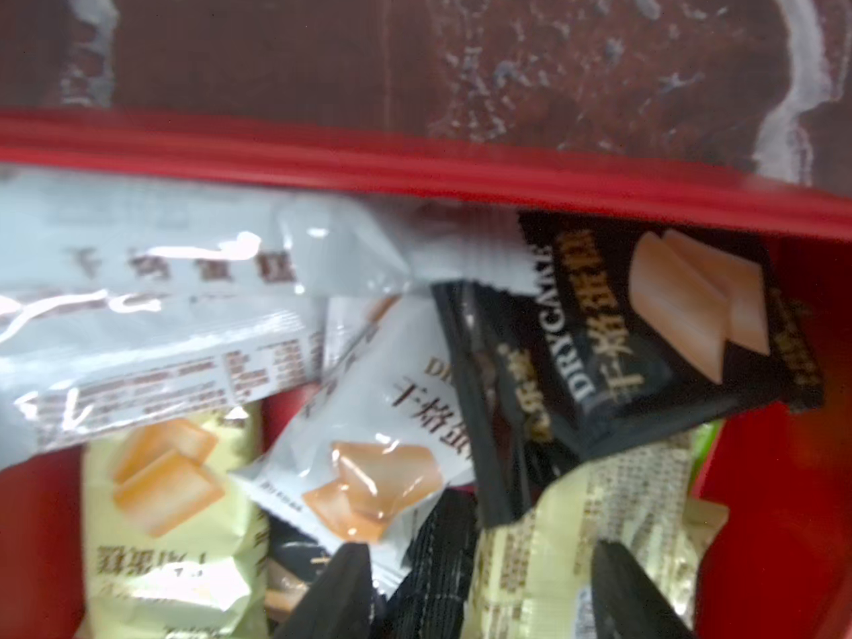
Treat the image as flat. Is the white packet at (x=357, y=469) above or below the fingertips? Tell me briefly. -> The white packet at (x=357, y=469) appears above the fingertips in the image.
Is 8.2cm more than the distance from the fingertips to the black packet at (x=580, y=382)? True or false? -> true
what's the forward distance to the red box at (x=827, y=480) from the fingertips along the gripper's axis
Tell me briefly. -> Roughly 0.9cm.
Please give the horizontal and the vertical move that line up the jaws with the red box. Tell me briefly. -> I'd say 7.4cm to the right and 1.4cm up.
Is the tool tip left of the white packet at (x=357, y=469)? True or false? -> false
